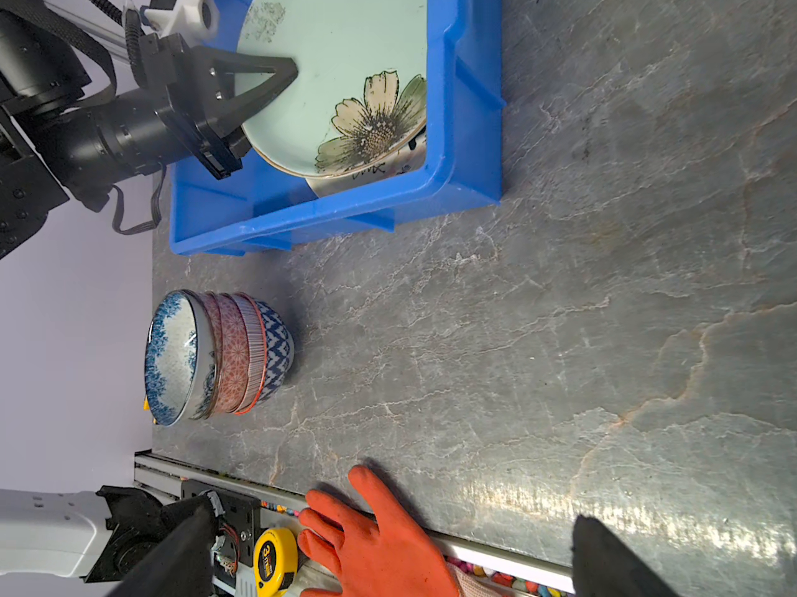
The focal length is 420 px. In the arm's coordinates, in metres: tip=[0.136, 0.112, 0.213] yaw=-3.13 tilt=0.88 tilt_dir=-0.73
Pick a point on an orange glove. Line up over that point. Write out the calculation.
Orange glove: at (388, 576)
Spot straight below the gripper: (618, 415)
Offset right in the picture ~ -0.175 m
Offset up in the picture ~ -0.138 m
Picture right, in the arm's axes = (cos(yaw), sin(yaw)) = (cos(-3.13), sin(-3.13)) = (-1.000, -0.012)
Picture up, in the arm's axes = (-sin(yaw), cos(yaw)) = (0.012, -1.000)
Move = offset right * picture right + offset up * picture up = -0.175 * (-1.000, -0.012) + (-0.138) * (0.012, -1.000) = (0.173, 0.140) m
Target = tip + move = (0.136, 0.112) + (0.173, 0.140) = (0.309, 0.252) m
Length of the move = sqrt(0.173**2 + 0.140**2) = 0.223 m
Lined up before the move (within 0.02 m)? 0.223 >= 0.02, so no
